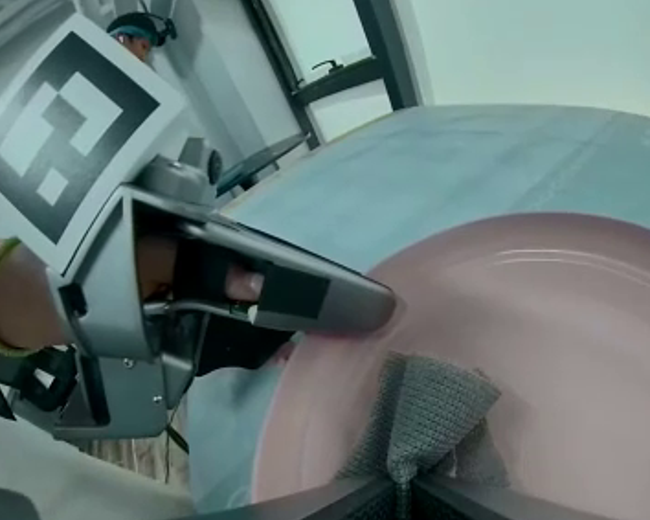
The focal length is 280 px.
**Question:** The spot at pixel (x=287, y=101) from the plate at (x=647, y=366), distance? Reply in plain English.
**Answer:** Roughly 215.0 cm.

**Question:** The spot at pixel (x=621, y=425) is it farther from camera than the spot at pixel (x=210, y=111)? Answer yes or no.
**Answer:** No.

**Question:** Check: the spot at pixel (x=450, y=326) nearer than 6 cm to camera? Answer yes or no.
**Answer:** No.

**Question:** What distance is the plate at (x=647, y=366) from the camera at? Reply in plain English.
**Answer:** Looks like 7.2 cm.

